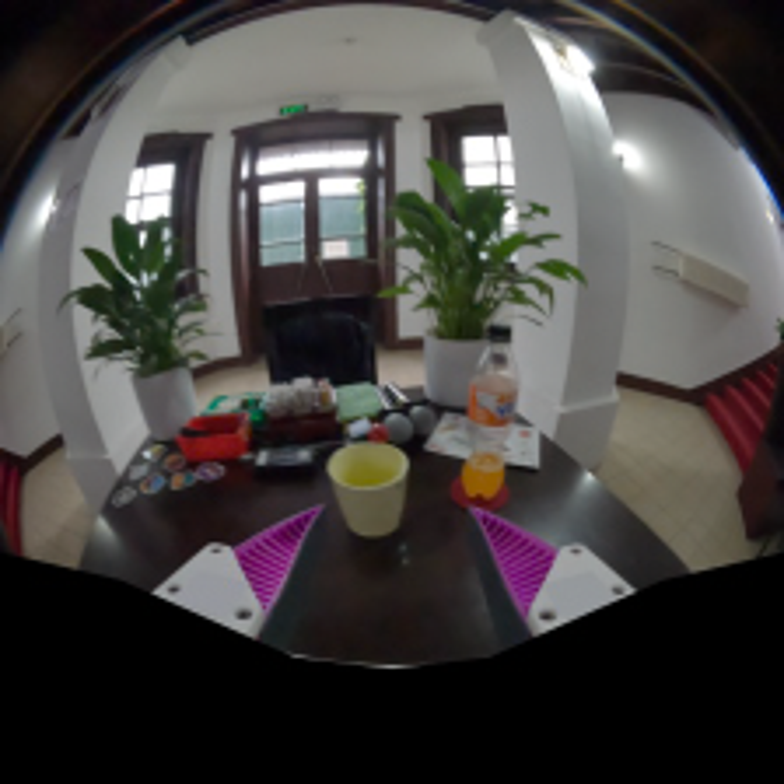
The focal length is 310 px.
Taking max over x of the image's centre point and the white pillar at pixel <565, 411>, which would be picked, the centre or the object? the object
One person says the pale yellow-green cup at pixel <365, 495> is left of the white pillar at pixel <565, 411> in the camera view; another says right. Which word did the mistaken person use: left or right? right
Would the large green leafy potted plant at pixel <467, 274> need a longer hook than the pale yellow-green cup at pixel <365, 495> to pull it in to the camera? yes
